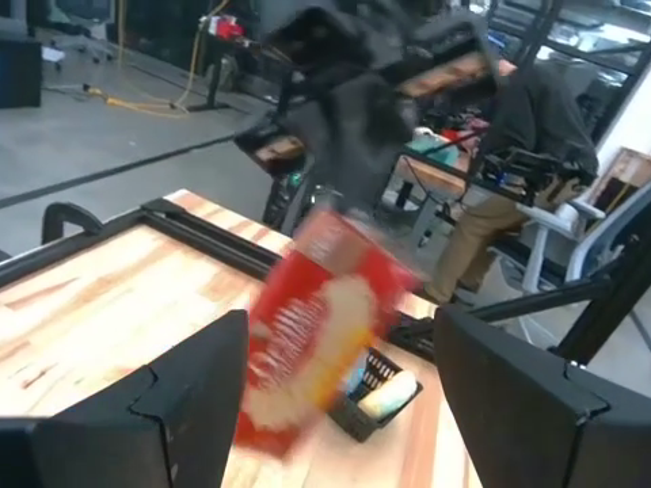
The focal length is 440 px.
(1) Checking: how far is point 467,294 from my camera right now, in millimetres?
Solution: That's 2721 mm.
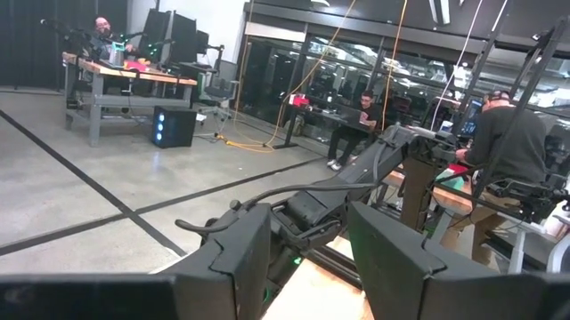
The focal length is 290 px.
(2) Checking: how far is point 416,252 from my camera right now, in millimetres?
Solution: That's 67 mm.
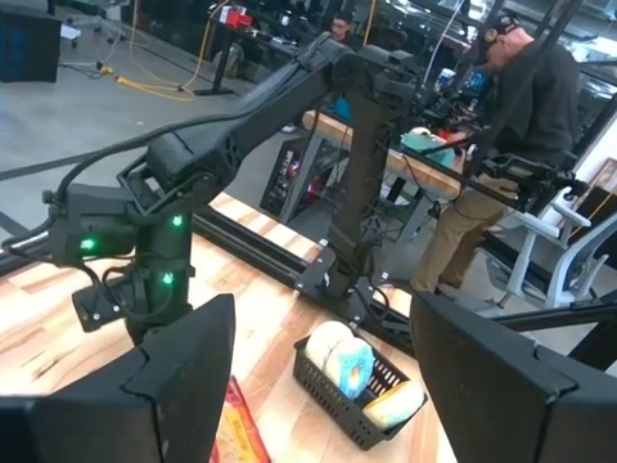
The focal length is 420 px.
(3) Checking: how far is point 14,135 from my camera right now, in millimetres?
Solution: That's 2571 mm.
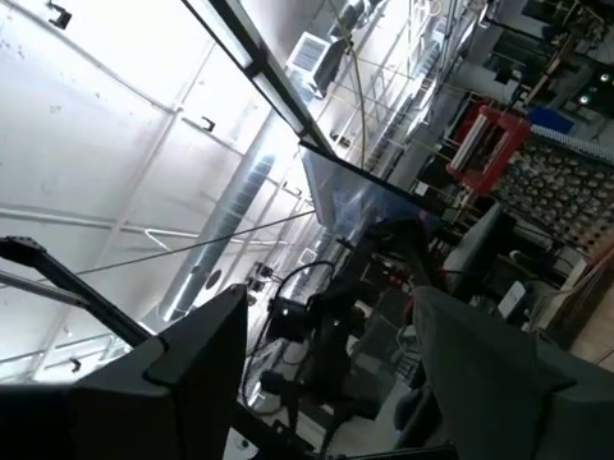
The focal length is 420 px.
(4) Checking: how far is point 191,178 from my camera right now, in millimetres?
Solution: That's 3912 mm.
